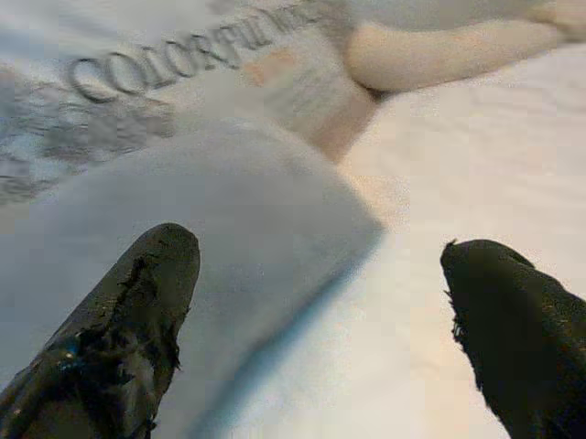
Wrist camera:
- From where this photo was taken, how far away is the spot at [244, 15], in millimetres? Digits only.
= 674
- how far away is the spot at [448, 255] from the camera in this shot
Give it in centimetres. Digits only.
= 9.9
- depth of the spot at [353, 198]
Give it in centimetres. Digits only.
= 40.5
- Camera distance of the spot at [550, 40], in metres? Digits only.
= 0.872
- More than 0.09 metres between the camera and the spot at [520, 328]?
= no
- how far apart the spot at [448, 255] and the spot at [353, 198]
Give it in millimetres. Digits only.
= 308
